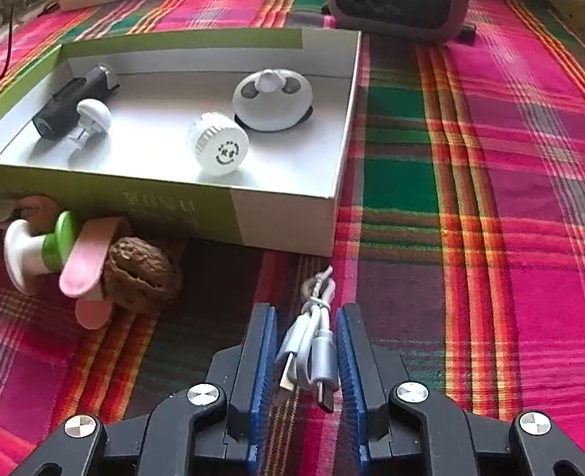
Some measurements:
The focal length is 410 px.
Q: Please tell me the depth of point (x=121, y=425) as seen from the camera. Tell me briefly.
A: About 7.4 cm.
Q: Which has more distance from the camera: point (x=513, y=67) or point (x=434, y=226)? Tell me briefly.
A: Probably point (x=513, y=67).
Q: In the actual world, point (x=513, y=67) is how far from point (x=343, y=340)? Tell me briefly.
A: I get 28.5 cm.
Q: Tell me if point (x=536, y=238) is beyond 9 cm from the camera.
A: yes
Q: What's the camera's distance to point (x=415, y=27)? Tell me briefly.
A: Its depth is about 27.2 cm.
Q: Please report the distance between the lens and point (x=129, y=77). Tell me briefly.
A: Estimated at 27.5 cm.
